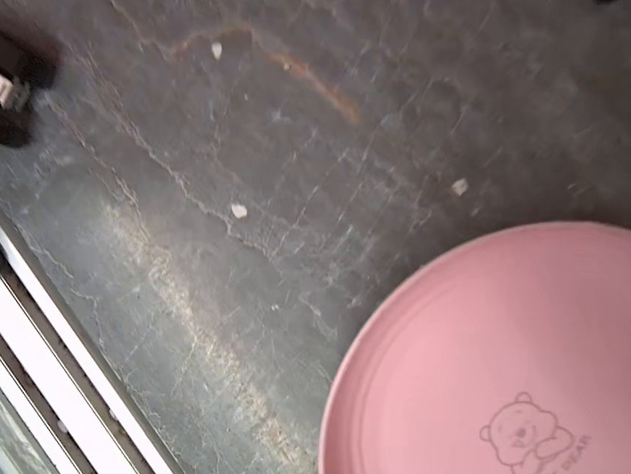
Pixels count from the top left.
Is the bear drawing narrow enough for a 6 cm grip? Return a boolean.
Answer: true
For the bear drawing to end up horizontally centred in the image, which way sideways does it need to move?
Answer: left
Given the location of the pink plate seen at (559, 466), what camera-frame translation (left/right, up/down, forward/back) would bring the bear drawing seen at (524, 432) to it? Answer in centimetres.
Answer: 1.6 cm right, 1.5 cm down, 0.0 cm back
